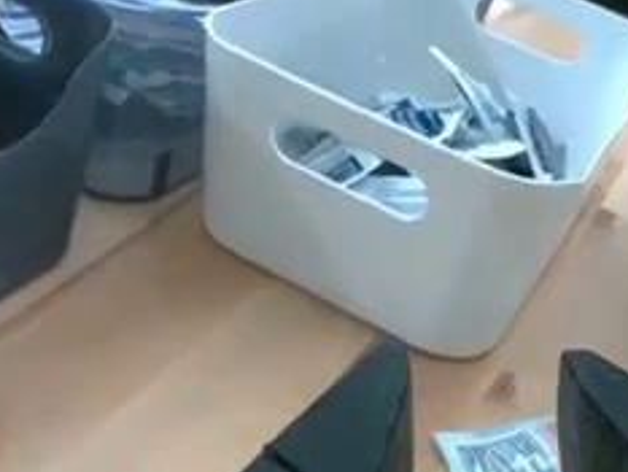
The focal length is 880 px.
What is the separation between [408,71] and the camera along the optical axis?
0.442 m

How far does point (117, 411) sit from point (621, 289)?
0.717ft

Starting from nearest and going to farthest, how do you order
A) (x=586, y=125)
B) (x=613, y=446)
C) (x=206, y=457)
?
(x=613, y=446) < (x=206, y=457) < (x=586, y=125)

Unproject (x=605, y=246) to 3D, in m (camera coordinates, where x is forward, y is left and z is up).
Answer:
(0.397, -0.137, -0.005)

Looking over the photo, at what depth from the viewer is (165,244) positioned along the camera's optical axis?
0.341m

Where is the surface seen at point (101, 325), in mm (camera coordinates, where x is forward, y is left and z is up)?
(302, 70, -30)

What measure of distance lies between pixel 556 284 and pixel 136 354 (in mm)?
177

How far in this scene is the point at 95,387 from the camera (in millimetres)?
279

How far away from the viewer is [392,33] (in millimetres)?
430

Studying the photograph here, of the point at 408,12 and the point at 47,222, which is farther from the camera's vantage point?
the point at 408,12

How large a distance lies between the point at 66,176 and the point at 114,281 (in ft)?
0.138

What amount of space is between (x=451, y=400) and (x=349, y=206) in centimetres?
7.5

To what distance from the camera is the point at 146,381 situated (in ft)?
0.930

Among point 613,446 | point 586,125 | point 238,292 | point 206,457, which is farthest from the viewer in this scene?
point 586,125

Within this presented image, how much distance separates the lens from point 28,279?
0.310 m

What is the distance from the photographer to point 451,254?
0.938ft

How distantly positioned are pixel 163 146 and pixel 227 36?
6.0 cm

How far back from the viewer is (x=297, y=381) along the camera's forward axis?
0.295 metres

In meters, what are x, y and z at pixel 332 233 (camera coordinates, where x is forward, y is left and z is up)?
(0.309, -0.007, 0.001)

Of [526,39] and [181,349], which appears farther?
[526,39]

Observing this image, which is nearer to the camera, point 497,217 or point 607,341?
point 497,217

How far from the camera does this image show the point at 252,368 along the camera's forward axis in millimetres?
296

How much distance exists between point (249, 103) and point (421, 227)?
73 millimetres
